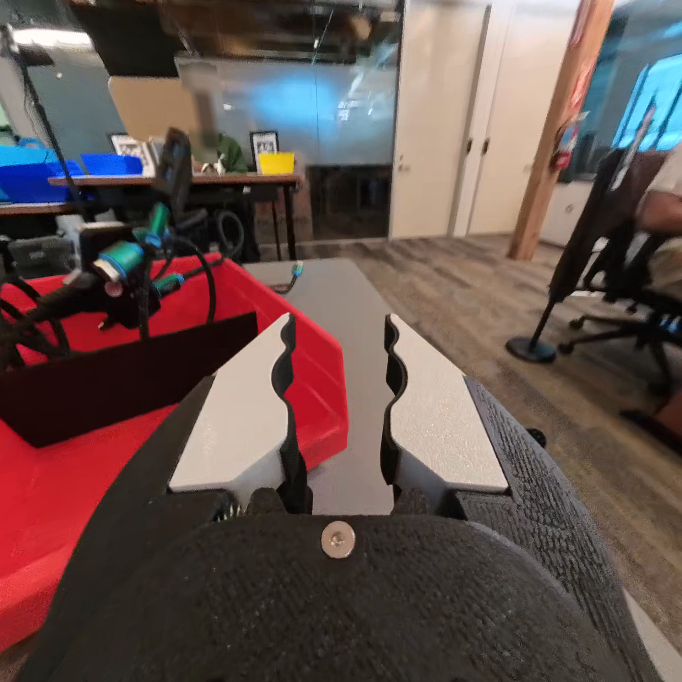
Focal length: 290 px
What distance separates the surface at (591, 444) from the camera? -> 108.2 cm
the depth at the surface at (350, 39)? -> 300.6 cm
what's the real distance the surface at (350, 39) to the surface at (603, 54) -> 305.8 cm
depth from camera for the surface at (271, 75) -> 300.4 cm
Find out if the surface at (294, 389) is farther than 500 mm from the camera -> No
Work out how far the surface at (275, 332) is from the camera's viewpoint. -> 11.6 cm
